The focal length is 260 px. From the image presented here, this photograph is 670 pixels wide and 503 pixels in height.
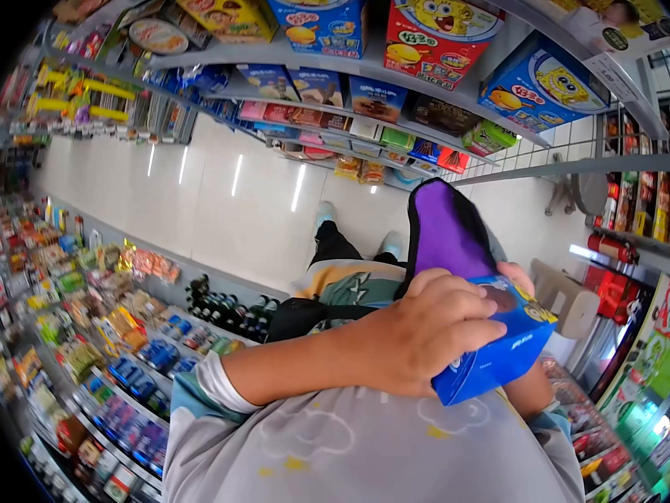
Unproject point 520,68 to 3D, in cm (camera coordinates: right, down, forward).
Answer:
(16.4, -17.0, 14.2)

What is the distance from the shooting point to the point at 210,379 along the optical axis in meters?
0.255

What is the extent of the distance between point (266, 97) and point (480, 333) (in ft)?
1.782

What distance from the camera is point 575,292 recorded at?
1452 mm

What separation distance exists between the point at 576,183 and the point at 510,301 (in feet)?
4.692

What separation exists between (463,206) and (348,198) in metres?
1.116

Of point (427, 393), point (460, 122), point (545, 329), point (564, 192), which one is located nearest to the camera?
point (545, 329)

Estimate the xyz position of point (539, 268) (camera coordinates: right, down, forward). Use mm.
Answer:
(1482, 127, 1436)

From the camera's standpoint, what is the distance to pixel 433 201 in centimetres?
23.2

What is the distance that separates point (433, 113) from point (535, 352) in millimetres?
392

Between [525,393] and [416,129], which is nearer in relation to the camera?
[525,393]

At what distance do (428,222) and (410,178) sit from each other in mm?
1008

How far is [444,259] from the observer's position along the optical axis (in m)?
0.237

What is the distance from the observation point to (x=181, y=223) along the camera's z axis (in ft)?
5.430

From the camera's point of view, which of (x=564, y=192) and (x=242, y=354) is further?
(x=564, y=192)

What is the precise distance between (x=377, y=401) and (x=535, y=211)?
6.201 feet

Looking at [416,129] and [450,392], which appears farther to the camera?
[416,129]

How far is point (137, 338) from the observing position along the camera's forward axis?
91.7 centimetres

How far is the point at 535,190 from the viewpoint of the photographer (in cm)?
133.7

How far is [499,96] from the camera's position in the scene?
20.6 cm

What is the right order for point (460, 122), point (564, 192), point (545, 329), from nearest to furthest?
1. point (545, 329)
2. point (460, 122)
3. point (564, 192)

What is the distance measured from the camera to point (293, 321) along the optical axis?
420 millimetres

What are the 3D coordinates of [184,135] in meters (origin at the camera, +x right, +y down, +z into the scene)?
(-1.002, -0.749, 1.343)
